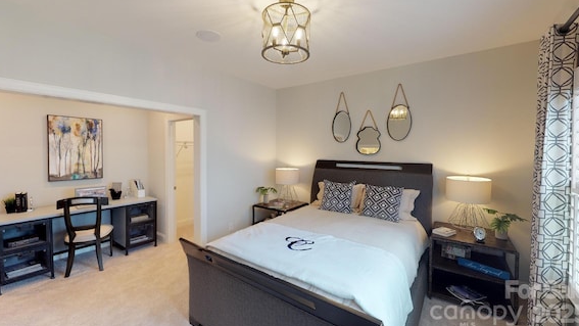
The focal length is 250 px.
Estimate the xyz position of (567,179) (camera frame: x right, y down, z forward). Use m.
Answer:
(1.81, 0.10, 1.70)

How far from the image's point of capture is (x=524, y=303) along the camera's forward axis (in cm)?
260

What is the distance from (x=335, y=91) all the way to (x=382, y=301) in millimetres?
3045

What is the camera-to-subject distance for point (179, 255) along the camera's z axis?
358 centimetres

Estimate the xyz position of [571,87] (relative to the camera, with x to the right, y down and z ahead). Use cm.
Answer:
(182, -49, 167)

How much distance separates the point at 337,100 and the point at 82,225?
4145mm

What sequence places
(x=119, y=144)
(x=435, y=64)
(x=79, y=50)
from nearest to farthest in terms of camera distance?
(x=79, y=50) → (x=435, y=64) → (x=119, y=144)

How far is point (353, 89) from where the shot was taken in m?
3.71

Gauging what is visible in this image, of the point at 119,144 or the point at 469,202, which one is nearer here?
the point at 469,202

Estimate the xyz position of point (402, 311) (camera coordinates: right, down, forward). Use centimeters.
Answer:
(72, 95, 167)

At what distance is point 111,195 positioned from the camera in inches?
147

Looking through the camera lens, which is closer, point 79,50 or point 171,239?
point 79,50

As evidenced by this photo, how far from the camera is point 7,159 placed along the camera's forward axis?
2980 mm

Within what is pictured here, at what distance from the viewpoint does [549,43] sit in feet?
5.71

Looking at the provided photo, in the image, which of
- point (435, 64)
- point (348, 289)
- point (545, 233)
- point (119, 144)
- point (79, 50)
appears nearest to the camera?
point (348, 289)

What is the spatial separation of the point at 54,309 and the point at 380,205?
3430mm

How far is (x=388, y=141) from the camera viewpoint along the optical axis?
3.48m

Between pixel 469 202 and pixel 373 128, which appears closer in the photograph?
pixel 469 202

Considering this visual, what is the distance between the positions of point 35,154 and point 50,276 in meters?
1.53

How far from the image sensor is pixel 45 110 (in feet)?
10.6

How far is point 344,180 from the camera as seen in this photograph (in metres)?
3.71

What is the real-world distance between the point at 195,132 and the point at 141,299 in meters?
1.99

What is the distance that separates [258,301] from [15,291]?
284 centimetres
